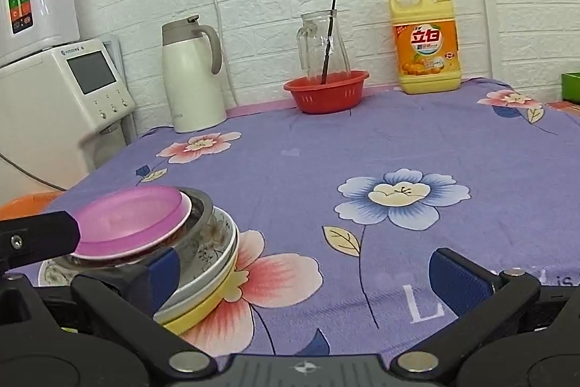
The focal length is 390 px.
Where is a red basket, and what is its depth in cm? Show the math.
Pixel: (339, 92)
Opposite edges: (293, 98), (363, 89)
Size in the image = √((363 - 293)² + (98 - 89)²) = 71 px
True size ≈ 14.5 cm
Distance = focal length × true size / size in the image = 390 × 14.5 / 71 = 79.6 cm
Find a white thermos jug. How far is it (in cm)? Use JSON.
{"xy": [192, 53], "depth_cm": 81.5}
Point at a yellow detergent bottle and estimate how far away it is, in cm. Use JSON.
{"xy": [424, 24], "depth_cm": 77.8}
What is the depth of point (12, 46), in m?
0.721
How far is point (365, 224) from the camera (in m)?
0.355
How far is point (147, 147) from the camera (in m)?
0.775
